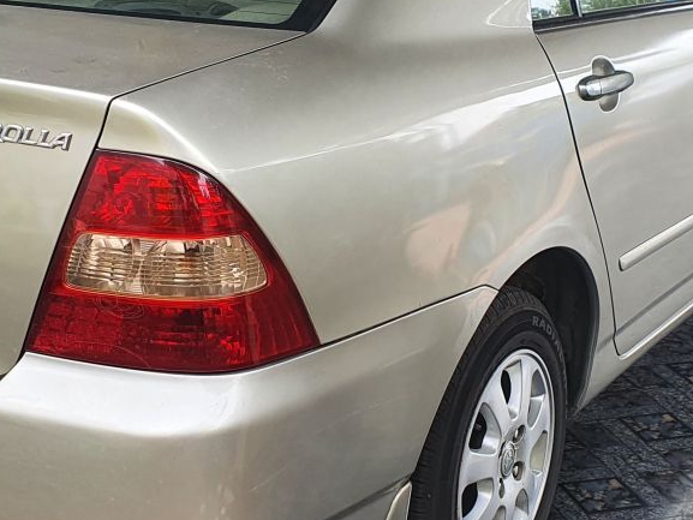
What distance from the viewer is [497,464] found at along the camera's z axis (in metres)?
2.58

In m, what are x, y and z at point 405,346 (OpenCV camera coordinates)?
(0.09, 0.13, 2.17)

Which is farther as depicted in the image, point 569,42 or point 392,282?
point 569,42

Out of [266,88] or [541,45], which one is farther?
[541,45]

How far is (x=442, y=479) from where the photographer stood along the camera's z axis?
236cm

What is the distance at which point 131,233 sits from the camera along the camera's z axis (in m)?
1.88

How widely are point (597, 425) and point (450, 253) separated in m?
1.51

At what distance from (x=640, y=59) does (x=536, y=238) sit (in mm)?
615

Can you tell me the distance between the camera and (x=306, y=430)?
1.99 meters

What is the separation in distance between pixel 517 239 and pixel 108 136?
850 mm

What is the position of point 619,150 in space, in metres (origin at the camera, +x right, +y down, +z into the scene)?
(0.55, -0.22, 2.78)

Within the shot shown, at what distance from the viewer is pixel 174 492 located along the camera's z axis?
6.19 feet

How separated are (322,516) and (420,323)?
341mm

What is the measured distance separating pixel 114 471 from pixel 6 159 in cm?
45

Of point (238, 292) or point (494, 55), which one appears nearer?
point (238, 292)

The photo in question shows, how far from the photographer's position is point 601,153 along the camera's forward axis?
271 cm

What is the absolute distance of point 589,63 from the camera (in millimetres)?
2718

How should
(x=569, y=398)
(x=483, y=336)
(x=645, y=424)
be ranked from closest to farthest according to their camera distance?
(x=483, y=336)
(x=569, y=398)
(x=645, y=424)

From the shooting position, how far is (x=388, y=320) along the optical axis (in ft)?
6.98

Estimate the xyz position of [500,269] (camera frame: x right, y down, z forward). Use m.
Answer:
(0.26, 0.02, 2.39)

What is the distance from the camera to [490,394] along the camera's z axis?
2517 millimetres

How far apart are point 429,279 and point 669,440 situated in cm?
156

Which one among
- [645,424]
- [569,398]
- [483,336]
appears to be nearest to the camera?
[483,336]
